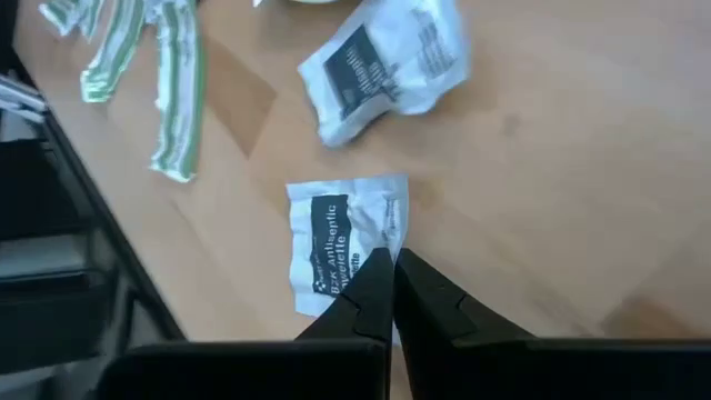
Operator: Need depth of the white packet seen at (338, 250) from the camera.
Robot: Around 12.2 centimeters.
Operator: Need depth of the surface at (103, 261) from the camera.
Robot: Around 23.8 centimeters.
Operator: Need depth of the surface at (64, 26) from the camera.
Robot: Around 25.0 centimeters.
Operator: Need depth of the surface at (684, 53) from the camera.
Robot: Around 7.3 centimeters.
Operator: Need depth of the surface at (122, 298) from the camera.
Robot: Around 22.2 centimeters.
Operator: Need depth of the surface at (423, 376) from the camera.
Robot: Around 7.2 centimeters.
